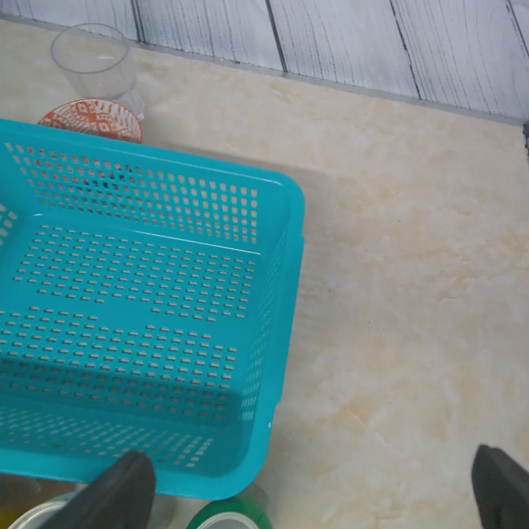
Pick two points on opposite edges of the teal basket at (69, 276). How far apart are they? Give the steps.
Real size ≈ 27.1 cm
Edge pixels: (40, 476), (86, 134)
Apparent size = √((86 - 40)² + (476 - 134)²) = 345 px
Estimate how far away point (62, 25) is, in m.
0.516
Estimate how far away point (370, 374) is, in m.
0.371
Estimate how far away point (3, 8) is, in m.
0.541
